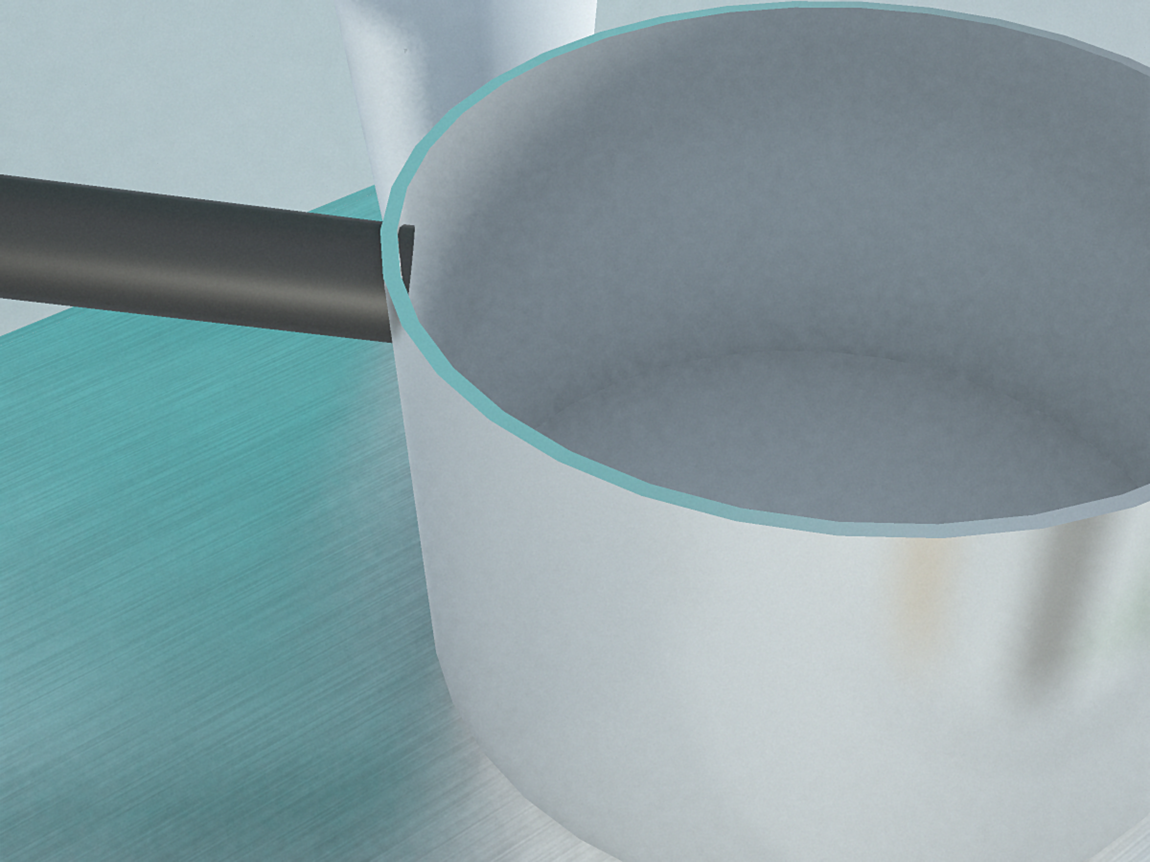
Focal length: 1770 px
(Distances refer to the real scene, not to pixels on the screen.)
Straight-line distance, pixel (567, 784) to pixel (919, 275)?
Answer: Roughly 16.1 cm
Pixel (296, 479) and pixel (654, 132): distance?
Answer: Roughly 11.4 cm
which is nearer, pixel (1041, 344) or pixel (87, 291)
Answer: Pixel (87, 291)
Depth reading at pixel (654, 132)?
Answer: Roughly 39.3 cm
